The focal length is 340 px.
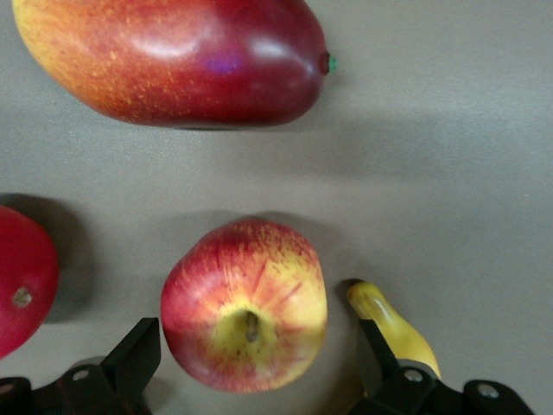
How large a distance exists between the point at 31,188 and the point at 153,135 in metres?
0.07

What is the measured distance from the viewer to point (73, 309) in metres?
0.19

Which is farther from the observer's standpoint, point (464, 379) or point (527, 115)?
point (464, 379)

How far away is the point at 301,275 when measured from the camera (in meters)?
0.13

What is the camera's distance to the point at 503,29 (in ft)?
0.53

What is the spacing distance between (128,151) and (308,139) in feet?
0.31

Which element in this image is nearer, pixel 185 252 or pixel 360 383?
pixel 185 252

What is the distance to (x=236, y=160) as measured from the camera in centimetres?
17.5

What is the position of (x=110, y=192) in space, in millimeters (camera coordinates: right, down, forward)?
(-90, -10, 177)

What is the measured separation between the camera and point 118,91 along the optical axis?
0.12 m

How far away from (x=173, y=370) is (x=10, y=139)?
15.6cm

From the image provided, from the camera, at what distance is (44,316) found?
0.521 ft

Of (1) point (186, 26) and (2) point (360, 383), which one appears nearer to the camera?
(1) point (186, 26)

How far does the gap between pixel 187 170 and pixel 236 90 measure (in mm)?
68

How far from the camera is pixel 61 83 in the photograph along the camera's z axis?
12.8cm

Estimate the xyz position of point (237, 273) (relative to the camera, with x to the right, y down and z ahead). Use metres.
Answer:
(-0.015, 0.023, 0.123)

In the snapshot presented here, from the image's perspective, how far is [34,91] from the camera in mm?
165
